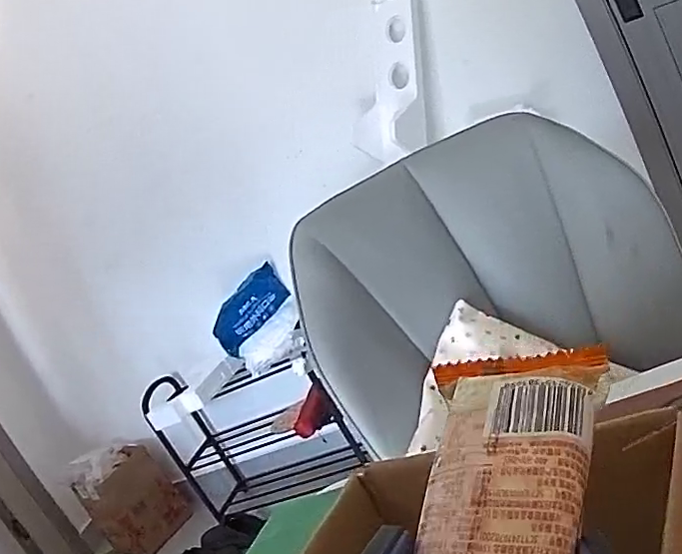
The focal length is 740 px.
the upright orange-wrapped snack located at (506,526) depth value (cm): 12.8
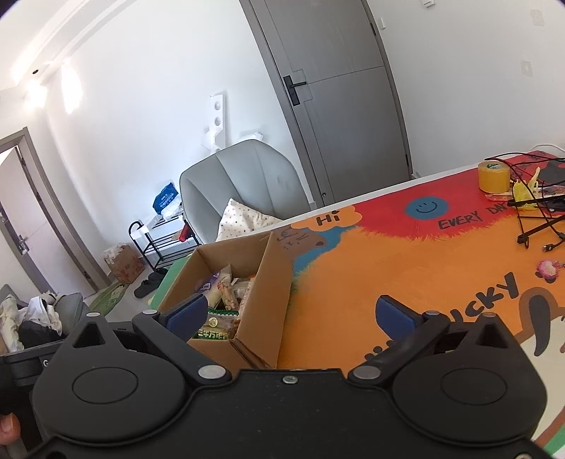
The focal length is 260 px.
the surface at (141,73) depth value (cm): 153.8
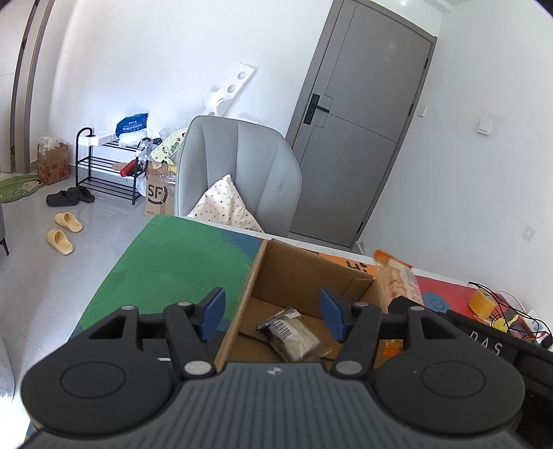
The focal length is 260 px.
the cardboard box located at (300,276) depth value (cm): 32.0
